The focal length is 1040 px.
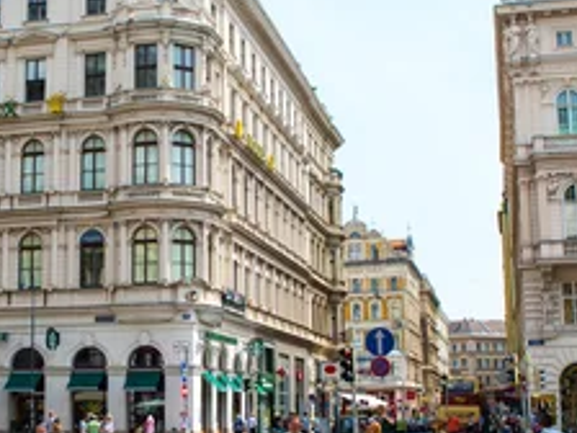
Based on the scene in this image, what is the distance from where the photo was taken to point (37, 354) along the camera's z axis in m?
46.8

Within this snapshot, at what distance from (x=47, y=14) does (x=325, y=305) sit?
3606 cm

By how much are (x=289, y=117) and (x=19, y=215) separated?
2422cm

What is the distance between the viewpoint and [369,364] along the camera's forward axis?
1892 centimetres

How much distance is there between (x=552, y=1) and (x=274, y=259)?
68.7 ft

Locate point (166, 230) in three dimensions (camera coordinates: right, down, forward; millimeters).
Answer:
(-5518, 631, 46087)

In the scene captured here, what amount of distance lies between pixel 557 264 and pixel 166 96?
2229cm

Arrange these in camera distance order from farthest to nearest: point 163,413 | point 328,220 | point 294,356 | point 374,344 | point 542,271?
1. point 328,220
2. point 294,356
3. point 542,271
4. point 163,413
5. point 374,344

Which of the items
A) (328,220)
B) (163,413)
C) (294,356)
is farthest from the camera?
(328,220)

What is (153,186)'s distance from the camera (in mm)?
46257

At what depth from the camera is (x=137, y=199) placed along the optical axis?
151 feet

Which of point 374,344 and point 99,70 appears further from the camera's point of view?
point 99,70

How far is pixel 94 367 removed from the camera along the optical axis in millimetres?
46241

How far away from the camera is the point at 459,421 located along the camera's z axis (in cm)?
5947

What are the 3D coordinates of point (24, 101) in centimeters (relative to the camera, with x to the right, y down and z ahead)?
(-1267, -551, 4879)

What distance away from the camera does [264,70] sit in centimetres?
6094

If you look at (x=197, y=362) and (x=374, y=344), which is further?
(x=197, y=362)

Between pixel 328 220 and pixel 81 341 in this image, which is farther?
pixel 328 220

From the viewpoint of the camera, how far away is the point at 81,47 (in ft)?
159

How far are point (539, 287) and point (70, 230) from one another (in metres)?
24.8

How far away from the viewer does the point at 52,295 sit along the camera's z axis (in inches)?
1846

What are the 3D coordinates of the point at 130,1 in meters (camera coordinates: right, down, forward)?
(-7.45, -10.06, 48.16)

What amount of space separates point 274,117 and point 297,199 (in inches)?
298
